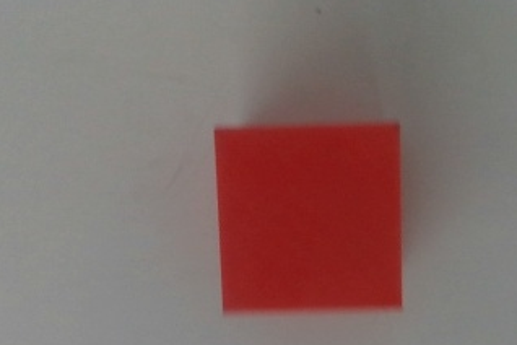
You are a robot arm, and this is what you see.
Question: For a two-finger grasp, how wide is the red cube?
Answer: 1.8 inches

